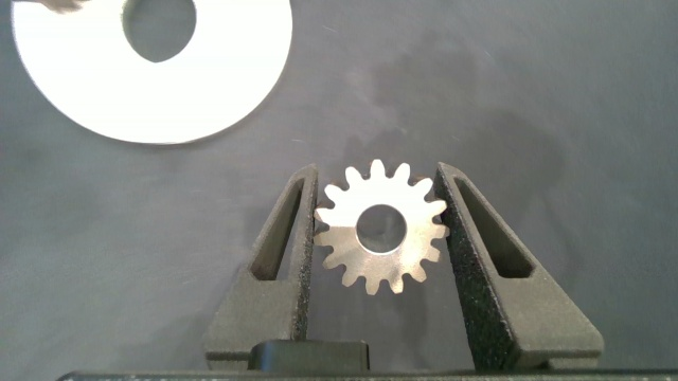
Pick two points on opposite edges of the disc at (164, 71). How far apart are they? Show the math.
Actual size: about 13.6 cm
Endpoints: (27, 71), (281, 71)
Size in pixels = 281 - 27 = 254 px
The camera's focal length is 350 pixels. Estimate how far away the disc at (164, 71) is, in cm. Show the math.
Depth = focal length * actual size / size in pixels = 350 * 13.6 / 254 = 18.7 cm
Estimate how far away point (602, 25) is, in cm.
21.3
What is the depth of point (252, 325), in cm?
6.6
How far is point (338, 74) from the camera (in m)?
0.203
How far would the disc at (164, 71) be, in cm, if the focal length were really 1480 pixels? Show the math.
Depth = focal length * actual size / size in pixels = 1480 * 13.6 / 254 = 79.2 cm
